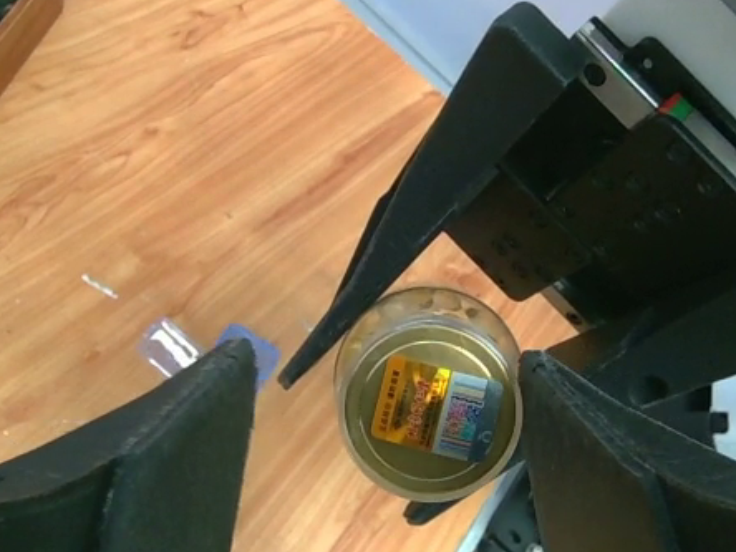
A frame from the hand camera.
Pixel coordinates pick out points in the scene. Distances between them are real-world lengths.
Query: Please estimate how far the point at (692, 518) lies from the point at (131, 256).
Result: 42.9 cm
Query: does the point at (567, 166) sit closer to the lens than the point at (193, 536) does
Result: no
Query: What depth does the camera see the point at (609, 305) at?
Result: 20.9 cm
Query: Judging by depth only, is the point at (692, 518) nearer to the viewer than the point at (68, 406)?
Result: yes
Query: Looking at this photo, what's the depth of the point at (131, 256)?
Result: 44.4 cm
